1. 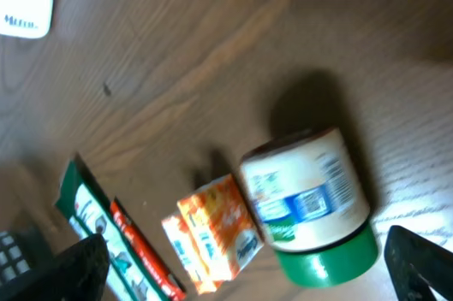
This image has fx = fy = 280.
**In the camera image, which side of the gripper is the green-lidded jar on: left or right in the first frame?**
right

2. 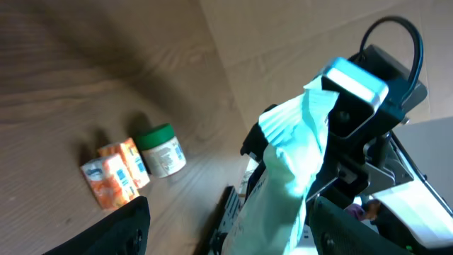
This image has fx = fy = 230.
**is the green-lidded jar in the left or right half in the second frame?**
left

